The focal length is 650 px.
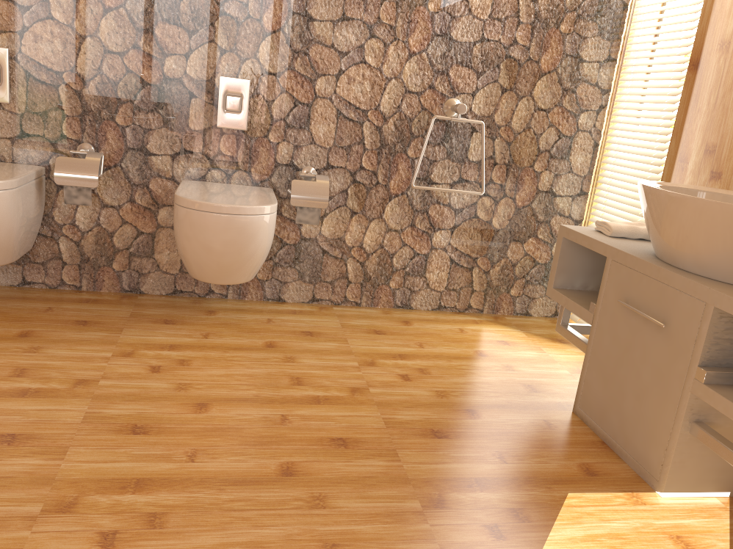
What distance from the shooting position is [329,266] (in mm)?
2878

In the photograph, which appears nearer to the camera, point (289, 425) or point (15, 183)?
point (289, 425)

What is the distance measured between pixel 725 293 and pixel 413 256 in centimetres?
153

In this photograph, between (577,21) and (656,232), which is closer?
(656,232)

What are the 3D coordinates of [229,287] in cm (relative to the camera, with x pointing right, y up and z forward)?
(-59, -6, 282)

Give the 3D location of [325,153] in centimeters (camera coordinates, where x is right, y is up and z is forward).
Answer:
(-17, 51, 274)

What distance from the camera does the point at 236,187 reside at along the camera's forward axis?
2618 mm

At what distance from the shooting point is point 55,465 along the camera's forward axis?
4.99 feet

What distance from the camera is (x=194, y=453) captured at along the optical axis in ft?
5.40

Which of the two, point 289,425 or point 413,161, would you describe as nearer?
point 289,425

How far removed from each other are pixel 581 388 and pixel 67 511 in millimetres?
1533

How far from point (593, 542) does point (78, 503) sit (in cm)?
115

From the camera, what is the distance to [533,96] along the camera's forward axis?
2.84m

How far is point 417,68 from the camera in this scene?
271 cm

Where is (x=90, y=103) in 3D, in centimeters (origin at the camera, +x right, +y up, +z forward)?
(-106, 66, 251)

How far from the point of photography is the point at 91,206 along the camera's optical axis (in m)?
2.62

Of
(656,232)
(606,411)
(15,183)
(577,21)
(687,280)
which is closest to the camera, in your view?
(687,280)

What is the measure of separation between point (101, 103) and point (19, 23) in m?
0.38

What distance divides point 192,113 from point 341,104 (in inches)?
23.7

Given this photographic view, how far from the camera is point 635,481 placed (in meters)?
1.78

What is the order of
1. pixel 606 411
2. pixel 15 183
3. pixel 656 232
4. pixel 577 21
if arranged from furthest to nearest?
pixel 577 21 > pixel 15 183 > pixel 606 411 > pixel 656 232

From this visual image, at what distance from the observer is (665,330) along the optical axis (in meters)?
1.74

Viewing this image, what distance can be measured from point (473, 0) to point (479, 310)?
1359mm
